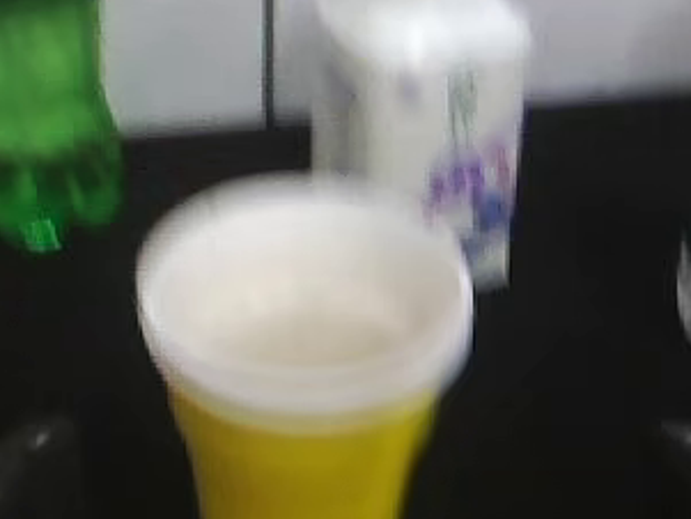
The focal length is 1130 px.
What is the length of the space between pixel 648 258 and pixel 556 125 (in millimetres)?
95

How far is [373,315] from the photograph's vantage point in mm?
248

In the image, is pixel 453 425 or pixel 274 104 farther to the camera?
pixel 274 104

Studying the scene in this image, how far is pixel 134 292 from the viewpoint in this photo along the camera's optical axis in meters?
0.367

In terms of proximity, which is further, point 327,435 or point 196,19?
point 196,19

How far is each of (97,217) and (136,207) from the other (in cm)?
1.5

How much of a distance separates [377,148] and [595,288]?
0.313ft

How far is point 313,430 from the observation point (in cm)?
22.5

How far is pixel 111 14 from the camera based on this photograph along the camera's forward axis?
0.436m

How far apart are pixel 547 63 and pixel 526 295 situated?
0.157 m

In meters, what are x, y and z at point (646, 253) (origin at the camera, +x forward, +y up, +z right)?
(0.396, 0.002, 0.105)

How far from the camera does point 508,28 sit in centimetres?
33.5

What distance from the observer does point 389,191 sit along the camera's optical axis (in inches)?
13.50

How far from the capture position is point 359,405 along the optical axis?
0.223 metres

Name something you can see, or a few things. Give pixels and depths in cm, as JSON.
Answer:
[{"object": "yellow cup", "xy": [306, 425], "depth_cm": 22.4}]

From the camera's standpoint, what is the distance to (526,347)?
13.85 inches

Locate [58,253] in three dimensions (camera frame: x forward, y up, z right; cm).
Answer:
(38.2, 0.2, -9.7)

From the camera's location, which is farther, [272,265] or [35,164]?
[35,164]
